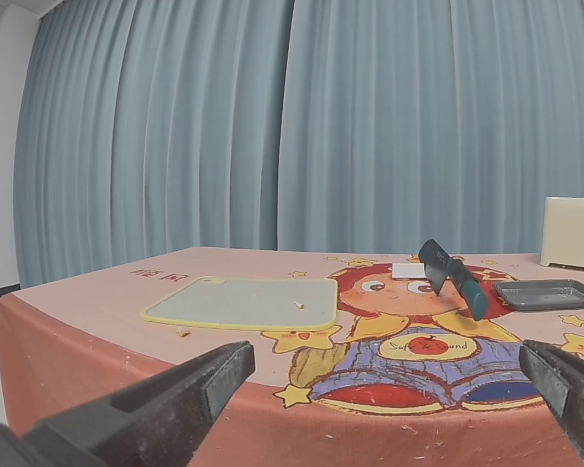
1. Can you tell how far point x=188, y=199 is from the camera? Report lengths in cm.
152.2 cm
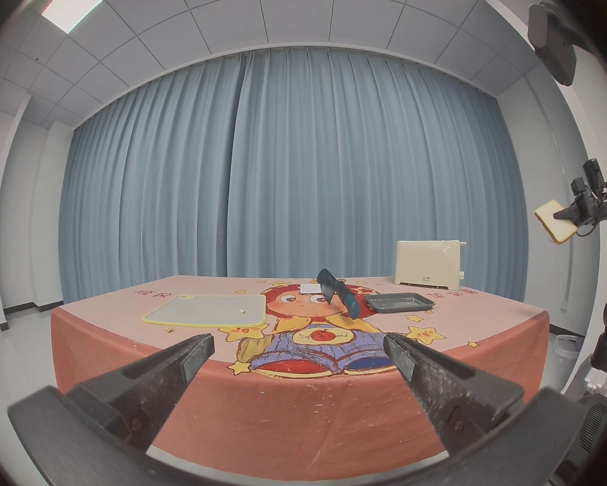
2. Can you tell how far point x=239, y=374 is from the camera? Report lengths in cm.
16.3 cm
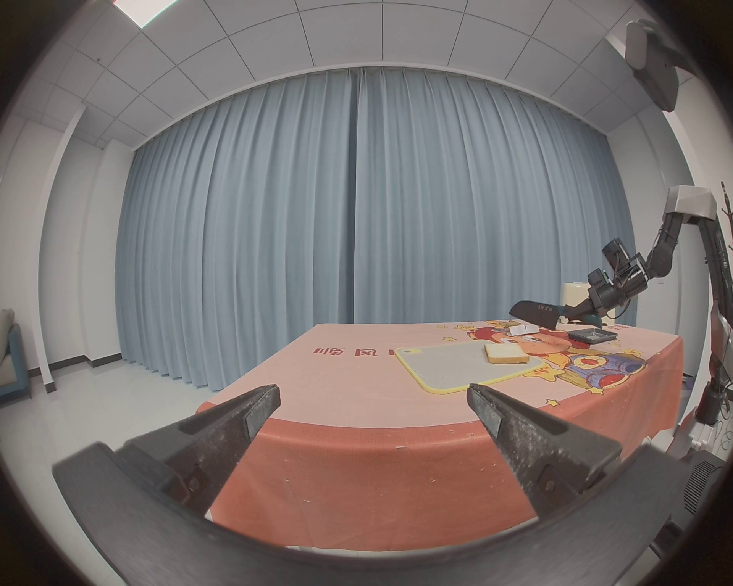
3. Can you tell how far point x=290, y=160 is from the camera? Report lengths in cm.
118.8 cm
